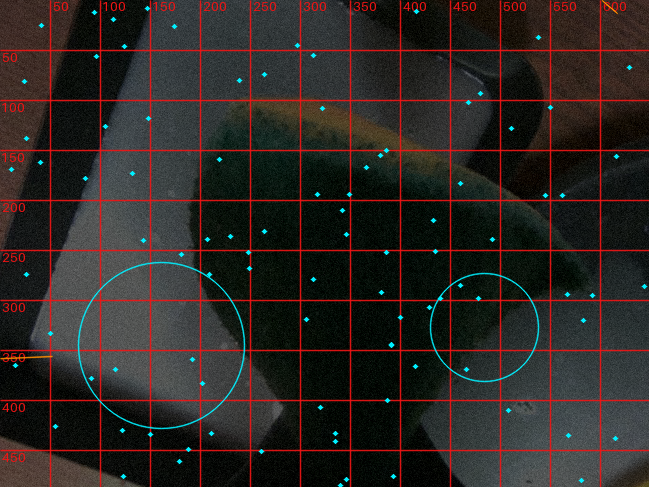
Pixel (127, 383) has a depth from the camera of 0.267 m.
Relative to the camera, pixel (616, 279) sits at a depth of 0.240 m.
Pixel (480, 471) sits 0.275 m from the camera.
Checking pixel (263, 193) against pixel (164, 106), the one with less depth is pixel (263, 193).
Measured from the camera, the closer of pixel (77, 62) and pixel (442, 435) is pixel (77, 62).
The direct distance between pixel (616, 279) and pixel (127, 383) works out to 0.289 m.
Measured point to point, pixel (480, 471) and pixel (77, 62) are 0.310 m apart.
